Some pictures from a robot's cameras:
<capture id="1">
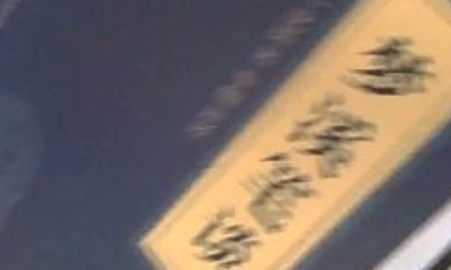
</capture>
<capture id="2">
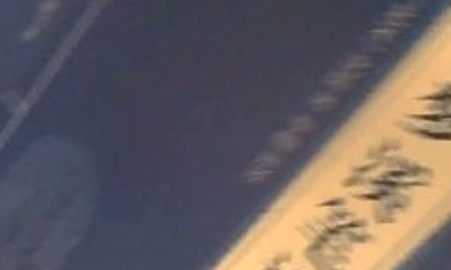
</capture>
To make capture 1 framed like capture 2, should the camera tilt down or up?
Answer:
up
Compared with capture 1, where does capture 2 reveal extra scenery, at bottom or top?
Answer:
top
